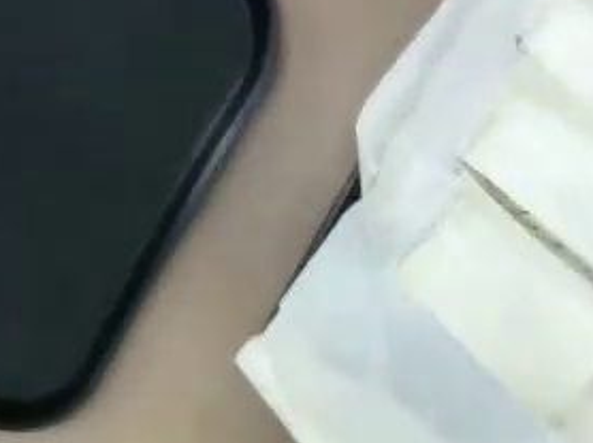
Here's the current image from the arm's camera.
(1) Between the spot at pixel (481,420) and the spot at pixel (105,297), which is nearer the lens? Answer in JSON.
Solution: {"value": "spot at pixel (481,420)"}
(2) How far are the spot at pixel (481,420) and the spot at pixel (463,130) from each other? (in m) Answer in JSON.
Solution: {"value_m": 0.123}
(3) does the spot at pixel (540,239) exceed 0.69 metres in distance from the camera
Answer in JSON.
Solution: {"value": false}
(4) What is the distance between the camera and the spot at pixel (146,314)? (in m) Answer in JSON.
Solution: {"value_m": 0.362}
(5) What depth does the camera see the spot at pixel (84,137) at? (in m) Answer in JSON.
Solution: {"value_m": 0.368}
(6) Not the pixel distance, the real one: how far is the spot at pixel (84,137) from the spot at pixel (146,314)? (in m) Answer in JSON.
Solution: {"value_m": 0.091}
